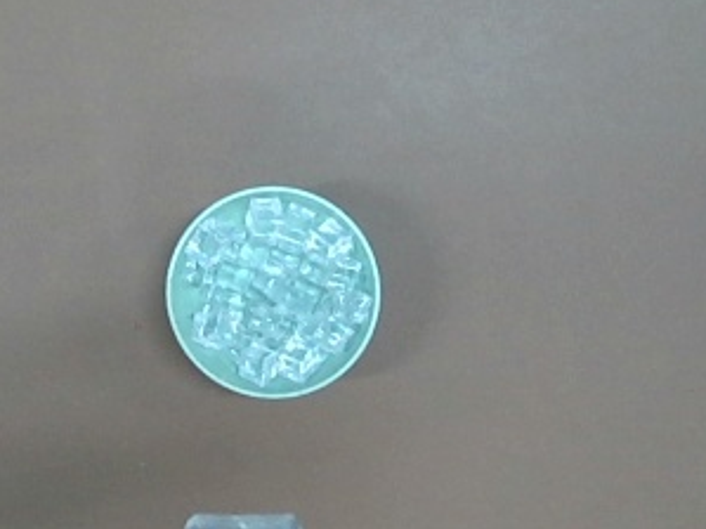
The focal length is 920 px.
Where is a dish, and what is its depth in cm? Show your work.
Position in the image: (272, 294)
Edges: (166, 292), (381, 292)
Size in pixels = 381 - 166 = 215 px
True size ≈ 13.5 cm
Depth = focal length × true size / size in pixels = 920 × 13.5 / 215 = 57.8 cm
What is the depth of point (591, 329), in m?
0.624
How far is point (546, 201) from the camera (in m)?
0.614
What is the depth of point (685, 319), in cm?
62.2
